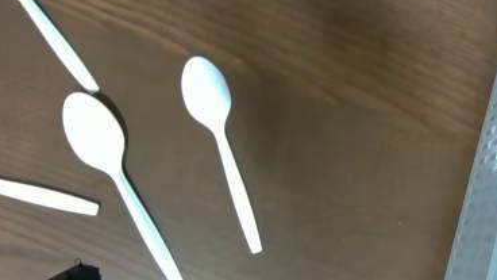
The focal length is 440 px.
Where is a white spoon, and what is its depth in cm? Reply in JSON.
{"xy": [92, 129], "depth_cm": 34.1}
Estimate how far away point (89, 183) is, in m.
0.338
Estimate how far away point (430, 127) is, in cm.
39.1
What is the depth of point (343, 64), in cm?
39.0
